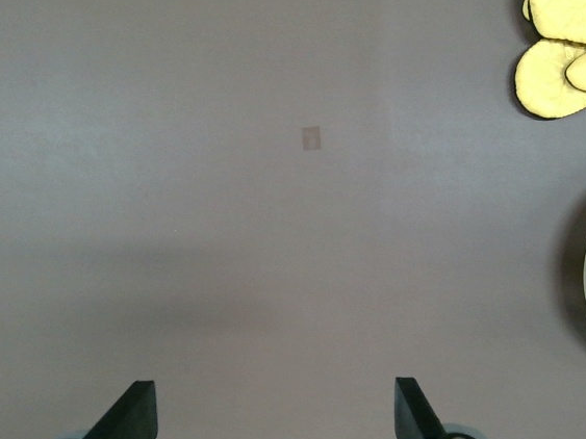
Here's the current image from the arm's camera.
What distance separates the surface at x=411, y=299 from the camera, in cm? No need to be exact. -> ~54 cm
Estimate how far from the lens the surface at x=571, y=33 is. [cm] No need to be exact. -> ~49 cm
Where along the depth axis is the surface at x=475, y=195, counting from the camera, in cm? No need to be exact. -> ~53 cm
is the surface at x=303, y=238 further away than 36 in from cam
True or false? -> false
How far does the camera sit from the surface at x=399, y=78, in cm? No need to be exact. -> ~52 cm
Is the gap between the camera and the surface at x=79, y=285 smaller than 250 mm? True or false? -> false
